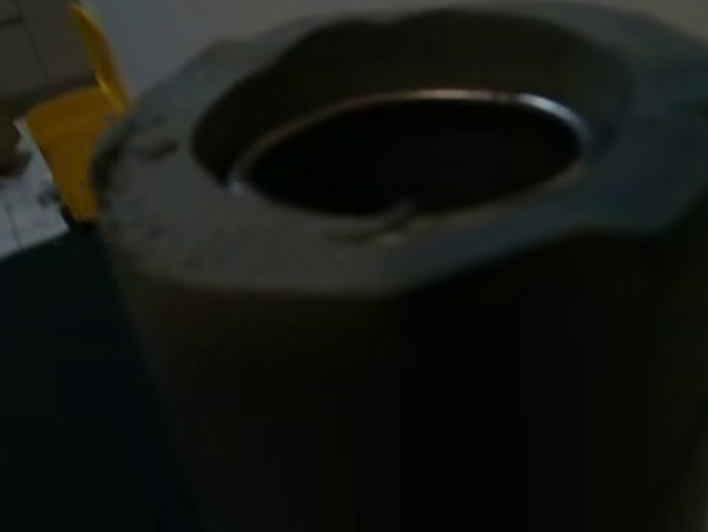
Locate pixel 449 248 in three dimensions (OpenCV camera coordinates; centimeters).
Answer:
(0.7, -0.1, 6.0)

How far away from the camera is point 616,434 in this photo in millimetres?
70

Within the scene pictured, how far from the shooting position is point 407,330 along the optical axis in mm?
59

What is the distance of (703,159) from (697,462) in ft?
0.121

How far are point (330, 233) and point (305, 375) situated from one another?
12 mm

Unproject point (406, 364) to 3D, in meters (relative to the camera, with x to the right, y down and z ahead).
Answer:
(0.004, 0.008, 0.060)

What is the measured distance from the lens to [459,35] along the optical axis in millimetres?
88

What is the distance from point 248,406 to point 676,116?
51 mm

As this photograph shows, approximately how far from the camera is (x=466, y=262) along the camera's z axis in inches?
2.31

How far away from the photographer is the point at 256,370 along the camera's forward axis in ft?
0.202

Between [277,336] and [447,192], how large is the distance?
0.119ft

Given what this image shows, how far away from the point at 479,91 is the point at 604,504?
0.046 m

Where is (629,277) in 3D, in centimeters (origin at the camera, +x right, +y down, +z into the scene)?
(2.3, 0.1, 6.5)

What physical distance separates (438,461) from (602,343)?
1.7 cm

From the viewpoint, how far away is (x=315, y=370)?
0.060m

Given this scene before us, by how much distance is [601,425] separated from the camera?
6.9 centimetres

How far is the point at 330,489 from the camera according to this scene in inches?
2.58

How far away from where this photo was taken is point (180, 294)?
0.199ft
